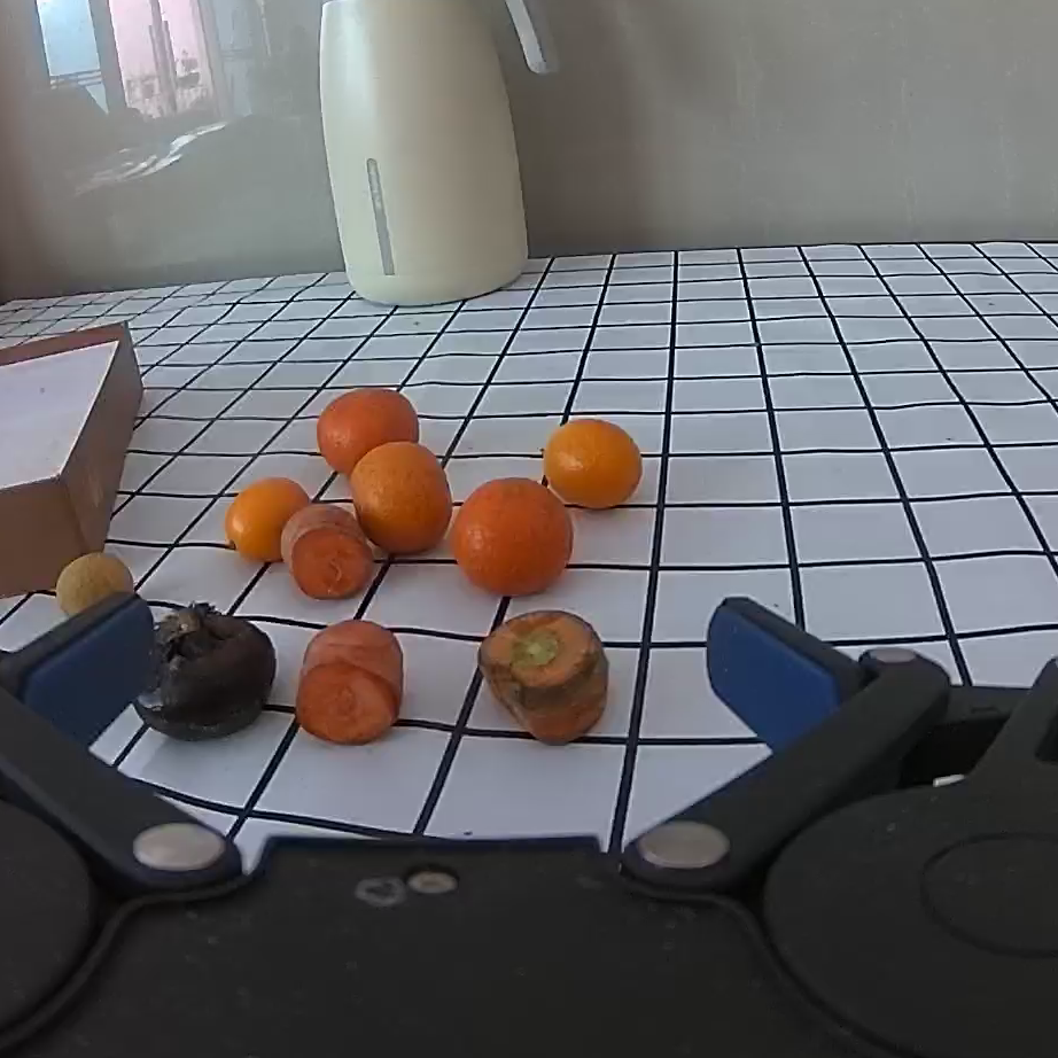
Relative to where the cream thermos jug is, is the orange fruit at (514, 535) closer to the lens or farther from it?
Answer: closer
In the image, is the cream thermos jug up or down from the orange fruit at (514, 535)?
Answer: up
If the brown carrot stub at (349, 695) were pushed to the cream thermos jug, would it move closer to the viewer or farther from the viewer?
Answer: farther
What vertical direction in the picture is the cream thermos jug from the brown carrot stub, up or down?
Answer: up
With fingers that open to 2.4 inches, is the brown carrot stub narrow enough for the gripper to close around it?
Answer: yes
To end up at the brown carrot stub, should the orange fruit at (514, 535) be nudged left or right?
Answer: left
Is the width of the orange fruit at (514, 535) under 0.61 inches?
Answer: no
